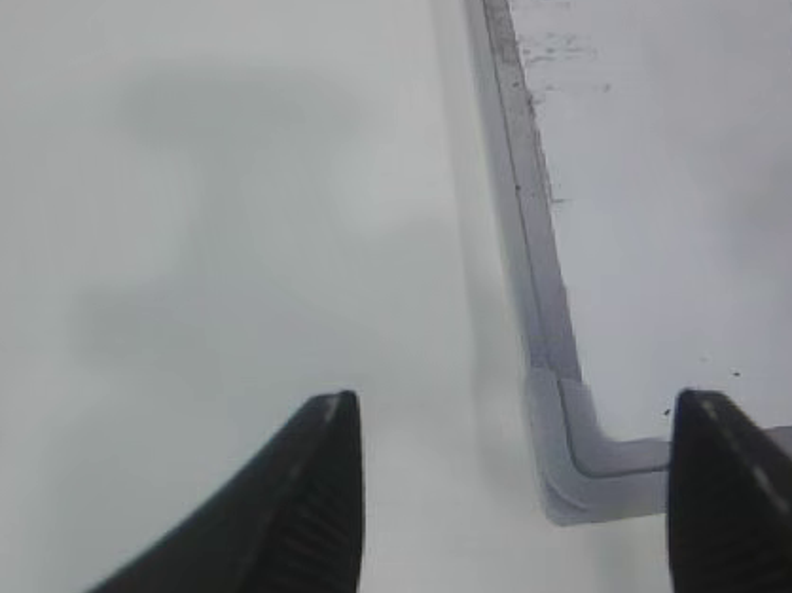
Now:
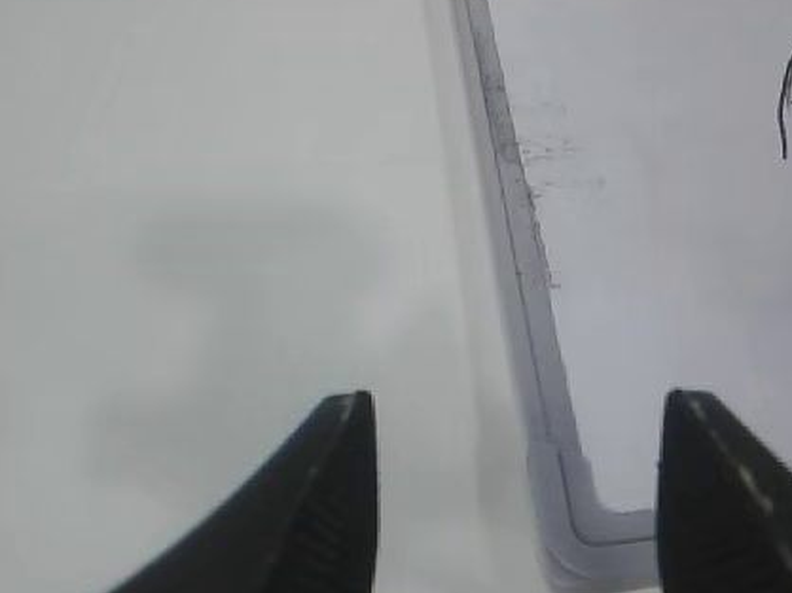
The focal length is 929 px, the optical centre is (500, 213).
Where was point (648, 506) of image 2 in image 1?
[649, 437]
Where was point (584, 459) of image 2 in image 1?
[583, 386]
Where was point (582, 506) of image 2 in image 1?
[582, 436]
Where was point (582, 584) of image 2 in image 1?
[579, 515]
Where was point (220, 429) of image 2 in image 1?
[205, 349]
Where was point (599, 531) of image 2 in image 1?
[599, 462]
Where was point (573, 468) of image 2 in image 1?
[572, 396]
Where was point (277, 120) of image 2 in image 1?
[256, 10]
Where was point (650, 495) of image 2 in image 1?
[651, 424]
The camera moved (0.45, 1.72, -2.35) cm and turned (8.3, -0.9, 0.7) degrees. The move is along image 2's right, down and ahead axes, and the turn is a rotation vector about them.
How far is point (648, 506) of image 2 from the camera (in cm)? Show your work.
Match in image 1: (649, 437)
Lens distortion: small
With the camera's turn undone = (649, 437) rotated by (-8.3, 0.9, -0.7) degrees = (675, 584)
Parallax in y = 584 - 506 = 78 px
Pixels from centre = 584 - 213 = 371 px
Depth = (focal length * move down - pixels from centre * move ahead) / parallax = (929 * 1.72 - 371 * (-2.35)) / 78 = (1597.88 - (-871.85)) / 78 = 2469.73 / 78 = 31.7 cm
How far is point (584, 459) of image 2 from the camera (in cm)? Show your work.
Match in image 1: (583, 386)
Lens distortion: small
With the camera's turn undone = (583, 386) rotated by (-8.3, 0.9, -0.7) degrees = (604, 529)
Parallax in y = 529 - 459 = 70 px
Pixels from centre = 529 - 213 = 316 px
Depth = (focal length * move down - pixels from centre * move ahead) / parallax = (929 * 1.72 - 316 * (-2.35)) / 70 = (1597.88 - (-742.6)) / 70 = 2340.48 / 70 = 33.4 cm
